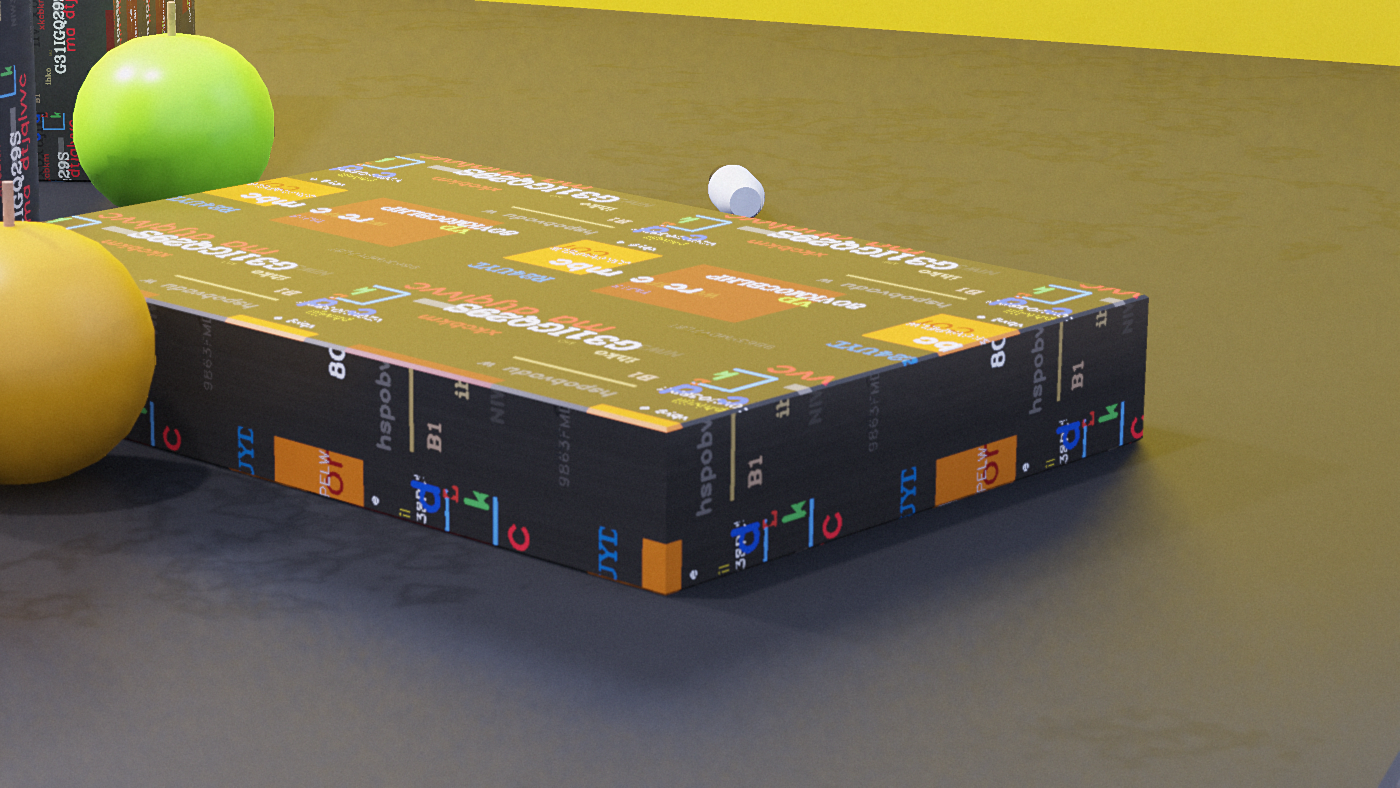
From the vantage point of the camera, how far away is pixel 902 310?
33.52 inches

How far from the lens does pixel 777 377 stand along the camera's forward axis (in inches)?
31.07

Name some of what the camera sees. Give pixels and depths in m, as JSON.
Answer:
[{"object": "plug", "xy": [736, 191], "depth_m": 1.111}]

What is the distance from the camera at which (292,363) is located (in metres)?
0.823

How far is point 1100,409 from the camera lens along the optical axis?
864 mm

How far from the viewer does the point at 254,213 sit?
0.949m

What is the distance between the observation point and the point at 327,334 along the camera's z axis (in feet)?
2.698

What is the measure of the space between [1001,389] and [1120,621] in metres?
0.101

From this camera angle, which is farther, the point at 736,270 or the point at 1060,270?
the point at 1060,270

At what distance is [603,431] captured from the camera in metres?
0.760

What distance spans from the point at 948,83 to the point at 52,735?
750 mm

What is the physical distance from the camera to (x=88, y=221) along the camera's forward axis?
3.076 feet

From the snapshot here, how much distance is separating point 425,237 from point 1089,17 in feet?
1.944

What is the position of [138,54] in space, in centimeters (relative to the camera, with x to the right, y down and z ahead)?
(-16.9, -10.2, 109.3)

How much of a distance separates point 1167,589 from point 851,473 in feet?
0.249

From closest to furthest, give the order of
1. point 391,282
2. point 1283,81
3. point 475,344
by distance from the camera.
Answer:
1. point 475,344
2. point 391,282
3. point 1283,81

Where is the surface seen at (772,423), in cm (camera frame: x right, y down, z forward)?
(1.5, 0.6, 77.3)

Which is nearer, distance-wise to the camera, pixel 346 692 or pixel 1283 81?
pixel 346 692
